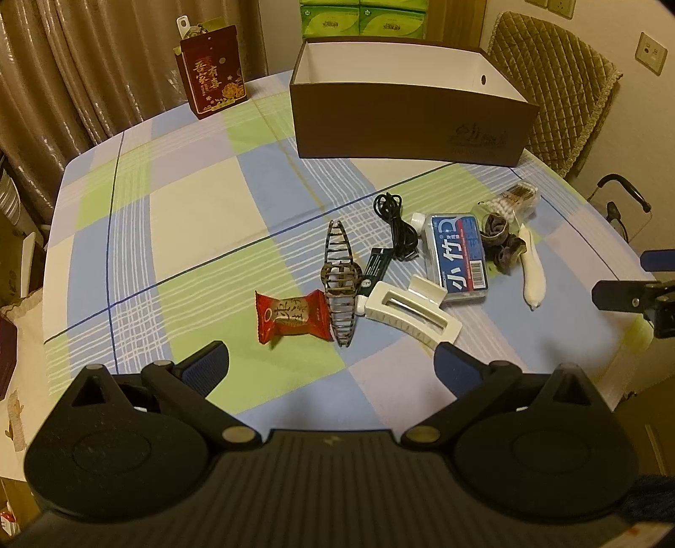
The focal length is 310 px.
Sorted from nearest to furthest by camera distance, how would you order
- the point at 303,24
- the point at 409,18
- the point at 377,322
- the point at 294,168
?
1. the point at 377,322
2. the point at 294,168
3. the point at 409,18
4. the point at 303,24

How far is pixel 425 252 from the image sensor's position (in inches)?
12.68

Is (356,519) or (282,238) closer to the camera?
(356,519)

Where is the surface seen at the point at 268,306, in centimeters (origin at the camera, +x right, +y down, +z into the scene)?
(-5.8, 3.3, 27.8)

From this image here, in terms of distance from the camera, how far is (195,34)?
0.39 m

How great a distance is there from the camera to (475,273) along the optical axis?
28.0cm

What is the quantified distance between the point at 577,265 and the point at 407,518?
16.58 inches

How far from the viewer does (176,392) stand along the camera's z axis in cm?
7.5

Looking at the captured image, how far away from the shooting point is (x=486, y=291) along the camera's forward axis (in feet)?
0.92

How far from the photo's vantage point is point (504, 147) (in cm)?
40.0

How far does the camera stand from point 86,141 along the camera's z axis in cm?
101.0

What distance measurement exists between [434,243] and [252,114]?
41.3cm

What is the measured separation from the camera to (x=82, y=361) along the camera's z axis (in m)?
0.26

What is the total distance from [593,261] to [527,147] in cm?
63.2

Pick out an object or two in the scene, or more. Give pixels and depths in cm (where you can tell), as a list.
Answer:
- red gift bag [212, 71]: 44.7 cm
- blue-labelled clear case [459, 256]

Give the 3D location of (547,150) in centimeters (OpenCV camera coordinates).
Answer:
(63.5, -35.6, 72.7)

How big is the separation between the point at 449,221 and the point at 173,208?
34.1cm

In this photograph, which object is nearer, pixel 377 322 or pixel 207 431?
pixel 207 431
